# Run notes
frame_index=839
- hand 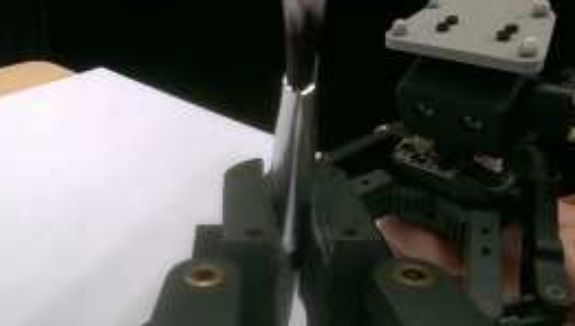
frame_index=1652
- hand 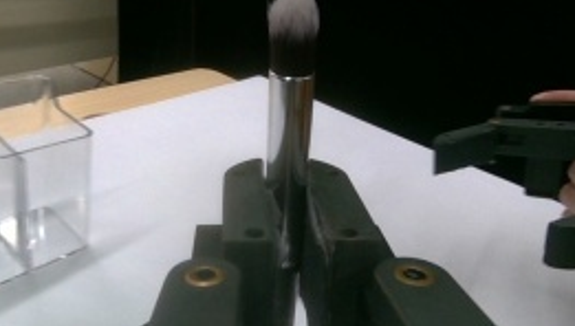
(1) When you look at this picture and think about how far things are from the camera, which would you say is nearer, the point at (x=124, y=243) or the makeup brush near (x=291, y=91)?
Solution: The makeup brush near (x=291, y=91)
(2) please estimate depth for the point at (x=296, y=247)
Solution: 9.1 cm
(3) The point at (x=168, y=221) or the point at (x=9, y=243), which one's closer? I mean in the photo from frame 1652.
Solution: The point at (x=9, y=243)
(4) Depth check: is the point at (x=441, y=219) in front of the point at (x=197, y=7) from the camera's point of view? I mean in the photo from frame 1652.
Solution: Yes
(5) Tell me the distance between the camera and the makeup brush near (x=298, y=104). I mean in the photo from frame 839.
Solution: 8.2 cm
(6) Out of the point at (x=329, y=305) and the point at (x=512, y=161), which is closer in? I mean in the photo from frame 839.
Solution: The point at (x=329, y=305)
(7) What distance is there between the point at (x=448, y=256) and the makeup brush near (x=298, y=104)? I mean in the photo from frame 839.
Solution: 16.1 cm
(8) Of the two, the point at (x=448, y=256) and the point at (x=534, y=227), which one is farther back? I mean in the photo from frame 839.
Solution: The point at (x=448, y=256)
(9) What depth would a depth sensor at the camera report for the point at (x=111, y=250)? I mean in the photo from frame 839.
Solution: 30.7 cm
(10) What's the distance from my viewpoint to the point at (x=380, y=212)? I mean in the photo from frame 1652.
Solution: 42.7 cm
